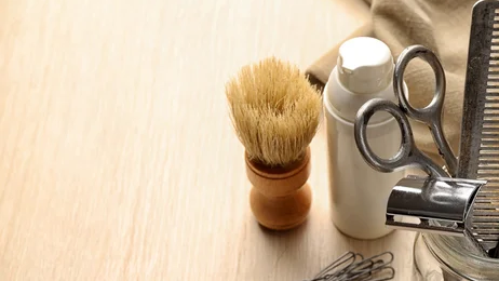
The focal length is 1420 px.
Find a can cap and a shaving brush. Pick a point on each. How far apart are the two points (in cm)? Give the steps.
Can cap: pixel (364, 65), depth ≈ 74.9 cm
Shaving brush: pixel (275, 137), depth ≈ 76.7 cm
Difference in the image plane ≈ 6.0 cm
Depth difference = 76.7 - 74.9 = 1.8 cm
Total distance = √(difference in the image plane² + depth difference²) = √(6.0² + 1.8²) = 6.3 cm
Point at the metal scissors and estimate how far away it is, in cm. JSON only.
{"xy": [403, 122], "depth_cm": 71.7}
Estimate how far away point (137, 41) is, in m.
0.950
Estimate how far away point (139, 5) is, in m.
0.974
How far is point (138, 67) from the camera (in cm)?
93.3
